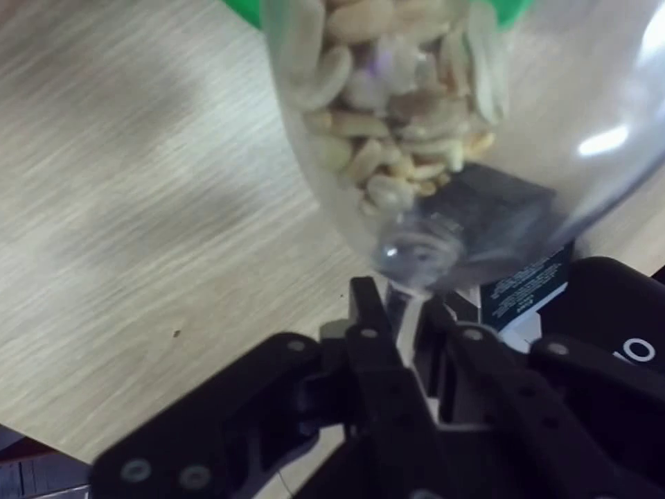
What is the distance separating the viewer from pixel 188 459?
84 mm

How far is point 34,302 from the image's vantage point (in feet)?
0.68

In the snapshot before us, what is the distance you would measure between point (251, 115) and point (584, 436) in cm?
17.3

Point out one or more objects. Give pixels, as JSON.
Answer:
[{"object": "wine glass", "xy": [553, 125]}]

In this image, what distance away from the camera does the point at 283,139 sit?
229mm

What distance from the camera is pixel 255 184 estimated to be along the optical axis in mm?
234

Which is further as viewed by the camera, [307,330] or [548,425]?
[307,330]

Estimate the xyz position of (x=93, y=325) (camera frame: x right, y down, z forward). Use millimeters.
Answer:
(-109, 35, 226)

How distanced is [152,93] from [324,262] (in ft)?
0.44

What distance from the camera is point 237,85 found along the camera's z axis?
205mm

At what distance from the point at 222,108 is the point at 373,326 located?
4.74 inches

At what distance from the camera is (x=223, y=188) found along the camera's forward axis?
8.90 inches

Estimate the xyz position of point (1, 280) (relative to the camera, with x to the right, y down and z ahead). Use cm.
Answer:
(-13.1, 1.2, 19.4)

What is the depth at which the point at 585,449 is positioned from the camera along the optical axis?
82 millimetres

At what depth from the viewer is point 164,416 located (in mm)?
94

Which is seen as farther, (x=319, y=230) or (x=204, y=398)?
(x=319, y=230)

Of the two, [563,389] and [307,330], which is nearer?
[563,389]

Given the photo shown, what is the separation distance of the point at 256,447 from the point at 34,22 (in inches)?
5.85
